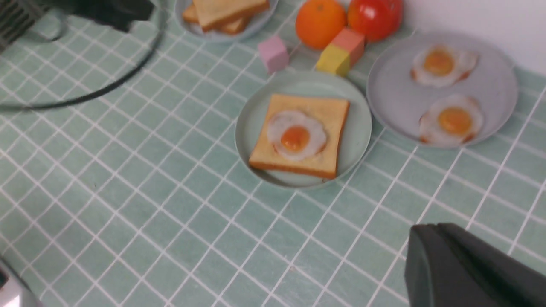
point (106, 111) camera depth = 634mm
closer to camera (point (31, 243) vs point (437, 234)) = point (437, 234)
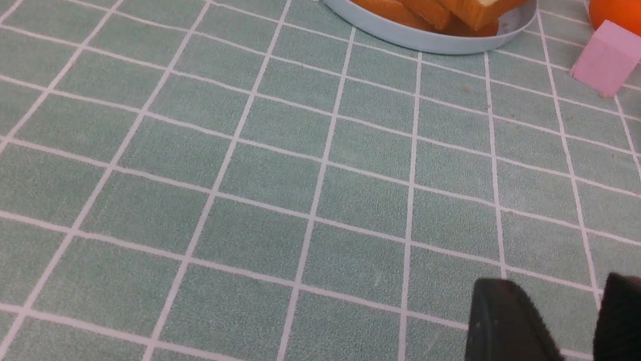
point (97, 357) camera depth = 220mm
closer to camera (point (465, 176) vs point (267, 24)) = point (465, 176)
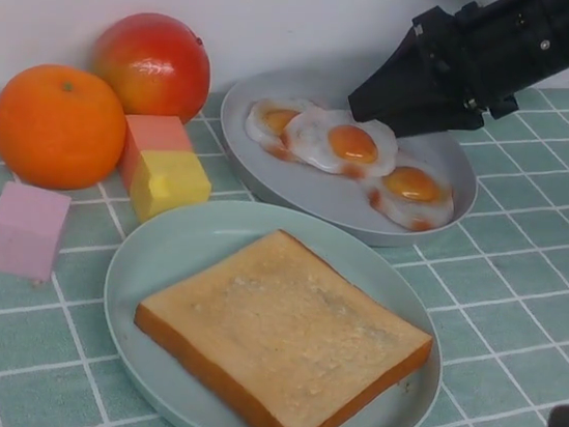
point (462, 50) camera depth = 600mm
